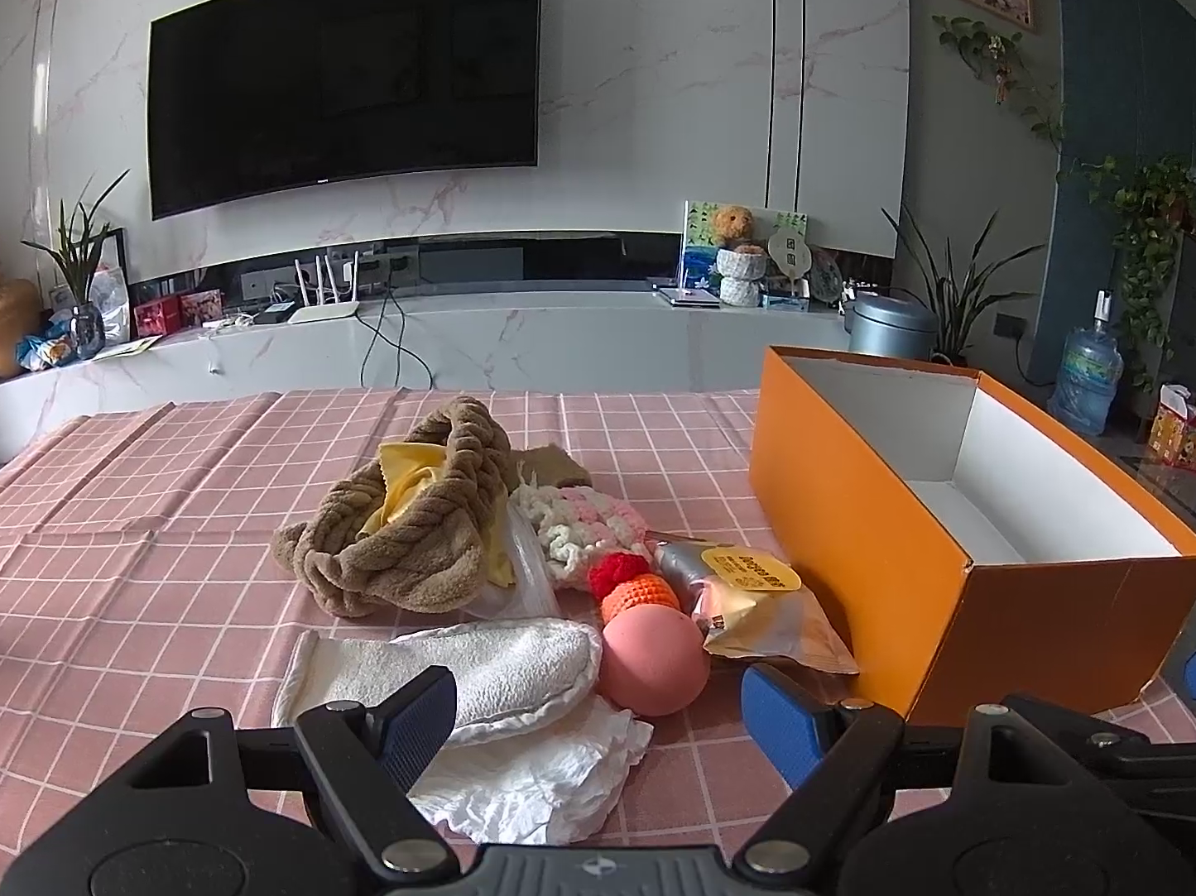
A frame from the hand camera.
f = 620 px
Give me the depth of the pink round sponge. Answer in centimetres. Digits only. 27.0
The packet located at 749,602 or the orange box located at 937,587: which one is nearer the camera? orange box
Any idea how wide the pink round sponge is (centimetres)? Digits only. 4.9
